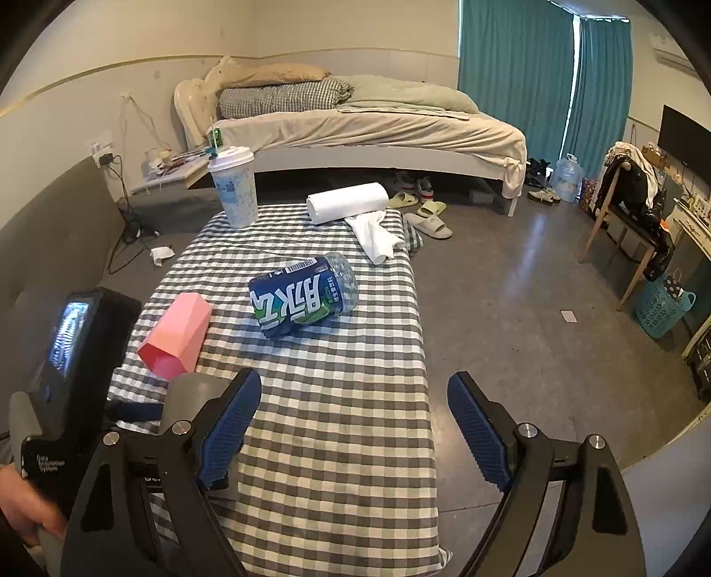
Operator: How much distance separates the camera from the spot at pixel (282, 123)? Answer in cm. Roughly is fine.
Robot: Around 131cm.
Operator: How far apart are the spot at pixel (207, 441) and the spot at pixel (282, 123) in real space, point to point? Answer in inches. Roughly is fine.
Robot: Around 66in.
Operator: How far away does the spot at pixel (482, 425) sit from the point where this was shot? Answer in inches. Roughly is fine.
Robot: Around 3in.
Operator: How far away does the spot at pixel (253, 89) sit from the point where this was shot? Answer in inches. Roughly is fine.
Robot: Around 52in.
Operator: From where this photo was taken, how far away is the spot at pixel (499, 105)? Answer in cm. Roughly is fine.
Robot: Around 222cm.
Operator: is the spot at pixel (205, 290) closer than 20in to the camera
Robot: Yep.
